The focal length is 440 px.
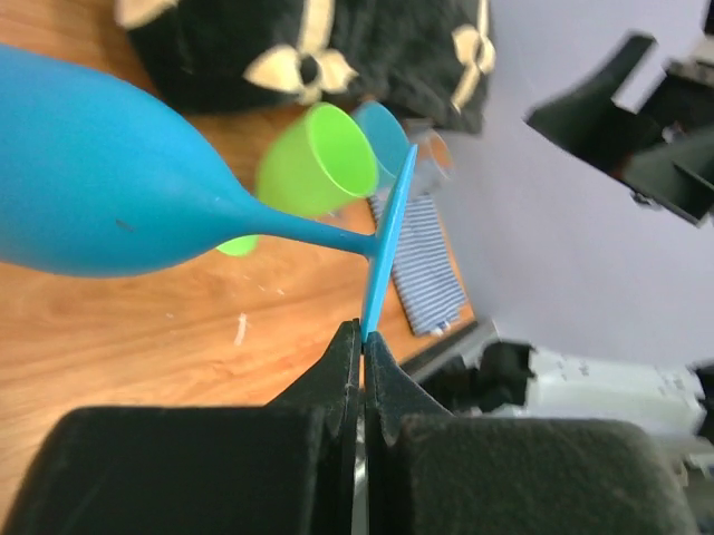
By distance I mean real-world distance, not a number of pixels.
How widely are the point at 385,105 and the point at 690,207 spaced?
42.1 cm

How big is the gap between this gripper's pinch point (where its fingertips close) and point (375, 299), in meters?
0.016

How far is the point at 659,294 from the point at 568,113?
0.585 meters

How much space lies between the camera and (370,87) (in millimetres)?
523

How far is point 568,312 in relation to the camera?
2.790 feet

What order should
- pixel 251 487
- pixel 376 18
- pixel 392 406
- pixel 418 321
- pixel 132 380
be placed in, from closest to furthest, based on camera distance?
1. pixel 251 487
2. pixel 392 406
3. pixel 132 380
4. pixel 376 18
5. pixel 418 321

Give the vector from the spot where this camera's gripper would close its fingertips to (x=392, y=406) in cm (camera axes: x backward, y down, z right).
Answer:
(7.4, 0.5, 0.6)

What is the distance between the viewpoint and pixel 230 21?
361mm

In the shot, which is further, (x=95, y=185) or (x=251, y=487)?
(x=95, y=185)

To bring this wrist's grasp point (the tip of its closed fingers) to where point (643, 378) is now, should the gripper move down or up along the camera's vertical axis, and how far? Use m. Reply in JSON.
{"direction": "down", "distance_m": 0.116}

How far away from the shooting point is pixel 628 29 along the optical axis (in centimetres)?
73.4

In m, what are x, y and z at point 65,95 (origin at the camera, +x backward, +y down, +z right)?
(-0.131, -0.054, -0.091)

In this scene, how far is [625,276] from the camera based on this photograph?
2.589ft

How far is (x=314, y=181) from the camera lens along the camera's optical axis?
1.120 feet

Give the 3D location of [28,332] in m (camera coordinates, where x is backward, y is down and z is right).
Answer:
(-0.294, 0.042, -0.230)

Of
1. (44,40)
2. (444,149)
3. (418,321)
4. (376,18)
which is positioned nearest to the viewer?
(44,40)

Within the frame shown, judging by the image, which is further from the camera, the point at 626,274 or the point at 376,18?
the point at 626,274

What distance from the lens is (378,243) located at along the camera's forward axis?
5.66 inches

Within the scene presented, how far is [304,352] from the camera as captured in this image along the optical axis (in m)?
0.488

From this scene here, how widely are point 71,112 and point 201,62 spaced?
280 millimetres

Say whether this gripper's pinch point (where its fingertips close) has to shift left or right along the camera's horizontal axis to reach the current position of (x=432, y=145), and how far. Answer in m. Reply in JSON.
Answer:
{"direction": "right", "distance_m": 0.081}

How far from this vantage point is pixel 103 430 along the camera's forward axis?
0.107ft

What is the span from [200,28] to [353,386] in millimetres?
378

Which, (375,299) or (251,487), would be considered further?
(375,299)

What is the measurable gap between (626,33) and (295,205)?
71.8 centimetres

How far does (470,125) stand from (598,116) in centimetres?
43.4

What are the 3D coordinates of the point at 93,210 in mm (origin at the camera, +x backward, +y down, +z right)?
(-133, -19, -83)
